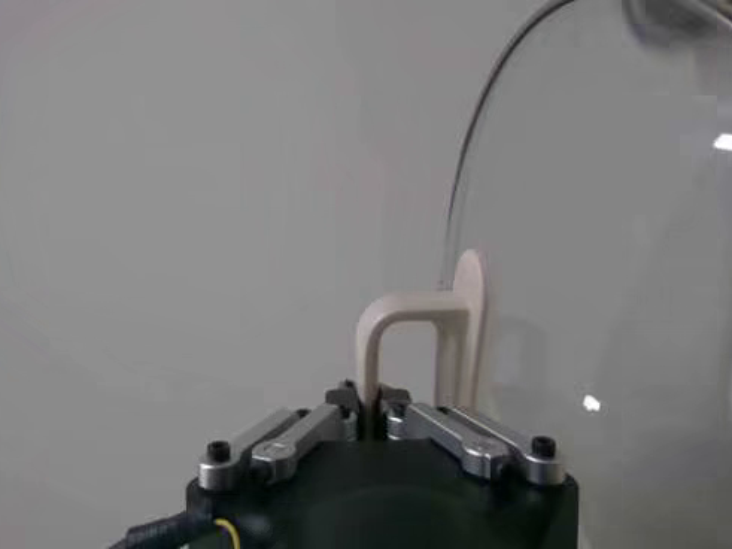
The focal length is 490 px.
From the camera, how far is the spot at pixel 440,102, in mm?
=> Roughly 554 mm.
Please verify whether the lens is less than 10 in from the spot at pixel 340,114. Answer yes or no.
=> No
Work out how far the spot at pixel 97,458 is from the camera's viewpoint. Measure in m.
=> That's 0.764 m.
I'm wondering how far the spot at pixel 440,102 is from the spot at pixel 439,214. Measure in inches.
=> Around 5.0 in, point to point.
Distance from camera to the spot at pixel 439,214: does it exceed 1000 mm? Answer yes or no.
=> No
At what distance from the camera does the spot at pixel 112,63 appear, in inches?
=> I'd estimate 23.0 in.
